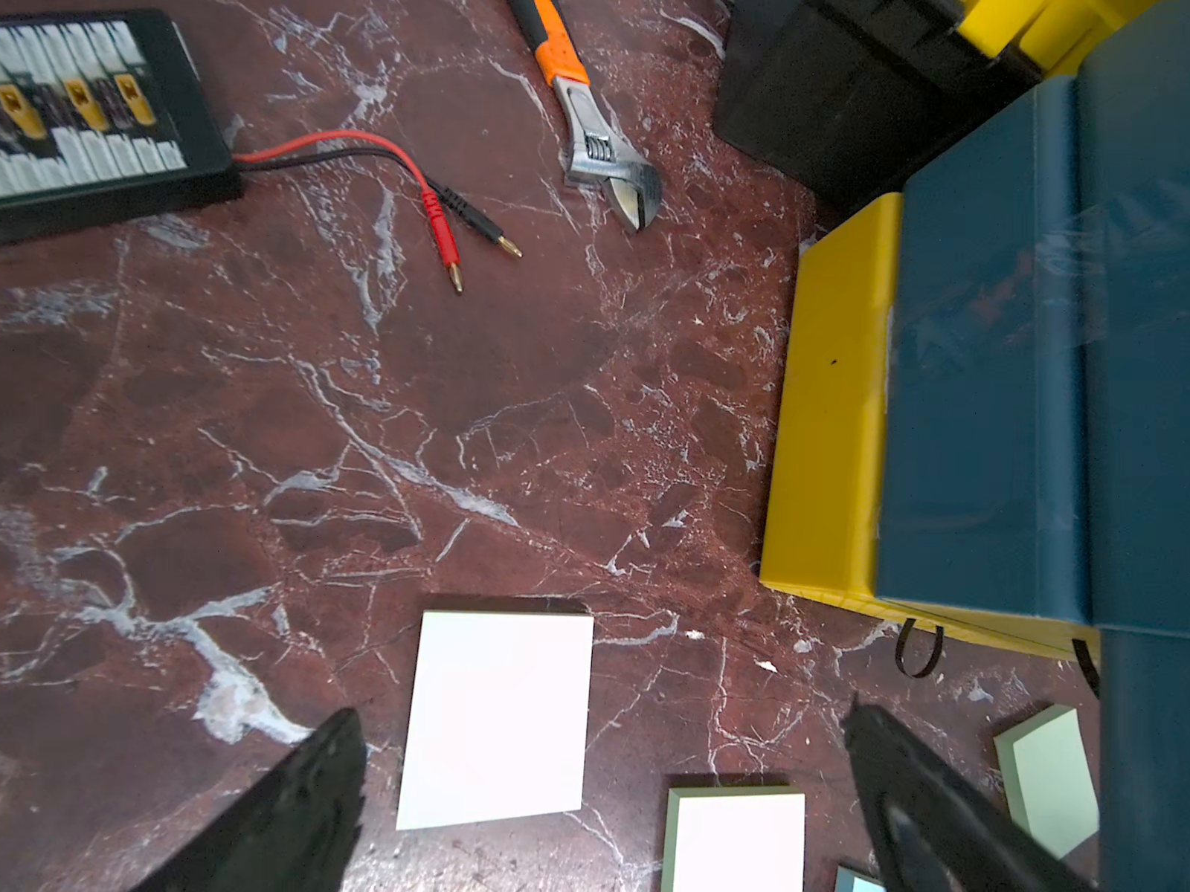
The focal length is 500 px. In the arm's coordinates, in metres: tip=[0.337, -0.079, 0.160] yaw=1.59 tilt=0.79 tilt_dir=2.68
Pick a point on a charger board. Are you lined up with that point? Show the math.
Charger board: pixel (33, 117)
Going straight down, the gripper lands at: (472, 631)
Error right in the image ≈ -0.166 m
Error up in the image ≈ 0.175 m
Image right, in the arm's axes = (cos(yaw), sin(yaw)) = (cos(1.59), sin(1.59)) = (-0.019, 1.000)
Image up, in the arm's axes = (-sin(yaw), cos(yaw)) = (-1.000, -0.019)
Move = error right × image right + error up × image up = -0.166 × (-0.019, 1.000) + 0.175 × (-1.000, -0.019) = (-0.172, -0.169) m
Target = tip + move = (0.337, -0.079) + (-0.172, -0.169) = (0.165, -0.248) m
Distance to move = √((-0.172)² + (-0.169)²) = 0.241 m
Lined up (within 0.02 m)? 0.241 ≥ 0.02, so no
